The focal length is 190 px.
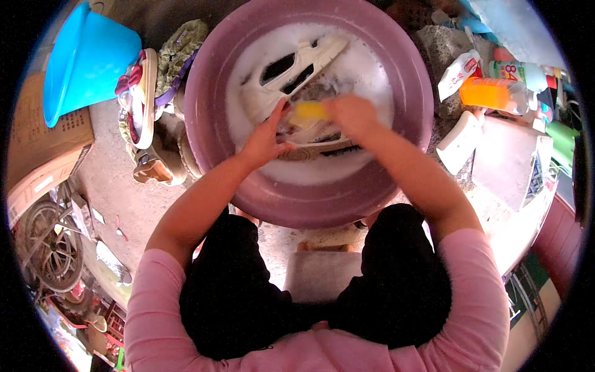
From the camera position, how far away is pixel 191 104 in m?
0.278

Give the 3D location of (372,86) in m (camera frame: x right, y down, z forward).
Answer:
(0.162, -0.203, 0.354)

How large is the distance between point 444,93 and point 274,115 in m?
0.322

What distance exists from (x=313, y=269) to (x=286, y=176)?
10.16 inches

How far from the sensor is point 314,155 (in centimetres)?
40.3

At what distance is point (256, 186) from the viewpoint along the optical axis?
398 millimetres

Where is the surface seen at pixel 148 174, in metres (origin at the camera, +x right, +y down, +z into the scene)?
(-0.443, -0.017, 0.438)

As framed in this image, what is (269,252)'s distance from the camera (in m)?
0.635

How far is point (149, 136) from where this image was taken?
0.313 m

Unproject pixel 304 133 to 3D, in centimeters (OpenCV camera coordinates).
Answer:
(1.4, -9.2, 36.7)

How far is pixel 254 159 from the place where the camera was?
321 mm

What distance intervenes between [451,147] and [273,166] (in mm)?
378

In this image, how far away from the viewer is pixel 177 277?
17.0cm

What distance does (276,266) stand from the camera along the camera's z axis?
0.662 m

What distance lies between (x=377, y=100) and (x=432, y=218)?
0.270 metres

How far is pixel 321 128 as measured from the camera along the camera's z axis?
0.372 m

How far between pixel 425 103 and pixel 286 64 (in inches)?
10.95

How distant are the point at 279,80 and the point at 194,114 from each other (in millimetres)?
171
